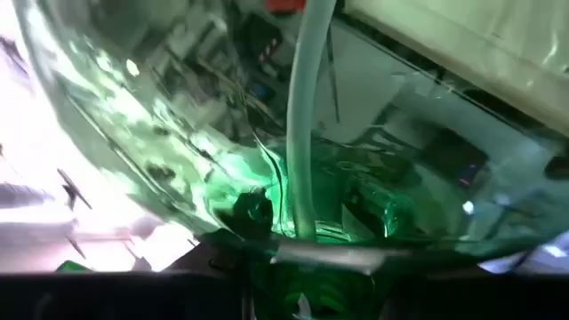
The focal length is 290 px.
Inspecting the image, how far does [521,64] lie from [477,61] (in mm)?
39

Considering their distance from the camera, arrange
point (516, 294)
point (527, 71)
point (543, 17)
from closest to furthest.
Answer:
point (516, 294), point (543, 17), point (527, 71)

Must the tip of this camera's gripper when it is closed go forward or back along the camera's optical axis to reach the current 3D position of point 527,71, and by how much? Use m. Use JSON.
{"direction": "forward", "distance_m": 0.166}

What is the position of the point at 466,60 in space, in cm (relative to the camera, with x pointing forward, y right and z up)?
(31.3, 19.7, 11.2)

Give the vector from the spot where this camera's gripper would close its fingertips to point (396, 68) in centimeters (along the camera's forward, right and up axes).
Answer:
(26.8, 13.6, 14.2)

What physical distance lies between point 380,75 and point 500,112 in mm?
147

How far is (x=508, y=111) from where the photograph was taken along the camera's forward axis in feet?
1.071

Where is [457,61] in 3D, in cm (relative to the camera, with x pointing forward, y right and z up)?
(32.2, 19.3, 11.3)

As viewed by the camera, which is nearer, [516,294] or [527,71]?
[516,294]

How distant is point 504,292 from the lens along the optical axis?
0.126 ft

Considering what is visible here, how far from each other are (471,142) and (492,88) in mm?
73

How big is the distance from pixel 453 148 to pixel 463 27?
5.90 inches

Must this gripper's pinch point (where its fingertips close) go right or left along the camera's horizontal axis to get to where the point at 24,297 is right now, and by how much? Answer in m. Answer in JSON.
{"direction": "left", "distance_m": 0.043}

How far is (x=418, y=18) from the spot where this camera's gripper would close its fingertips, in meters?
0.307

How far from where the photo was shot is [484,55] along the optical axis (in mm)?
294

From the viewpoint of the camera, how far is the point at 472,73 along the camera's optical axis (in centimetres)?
32.0

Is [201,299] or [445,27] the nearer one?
[201,299]

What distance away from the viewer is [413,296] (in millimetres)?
61

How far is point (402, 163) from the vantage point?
38.5cm

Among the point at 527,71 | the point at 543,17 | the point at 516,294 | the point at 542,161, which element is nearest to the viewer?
the point at 516,294

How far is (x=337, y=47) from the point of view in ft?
1.316

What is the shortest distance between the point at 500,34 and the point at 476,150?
0.482 feet

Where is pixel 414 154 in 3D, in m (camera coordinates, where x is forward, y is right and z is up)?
(0.382, 0.171, 0.011)

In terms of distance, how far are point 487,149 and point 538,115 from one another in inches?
2.58

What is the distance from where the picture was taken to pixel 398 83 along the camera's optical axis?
0.378m

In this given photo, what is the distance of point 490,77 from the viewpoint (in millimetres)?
309
